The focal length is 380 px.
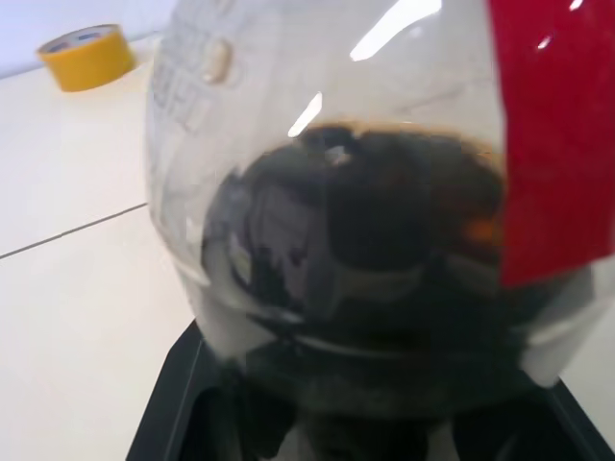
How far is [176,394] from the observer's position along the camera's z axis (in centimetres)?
6.4

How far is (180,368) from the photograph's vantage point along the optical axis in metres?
0.07

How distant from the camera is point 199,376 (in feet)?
0.22

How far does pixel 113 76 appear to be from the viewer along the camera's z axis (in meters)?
0.40

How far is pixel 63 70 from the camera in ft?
1.24

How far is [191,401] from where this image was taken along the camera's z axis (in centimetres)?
6.3

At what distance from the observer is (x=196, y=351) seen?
0.235 feet
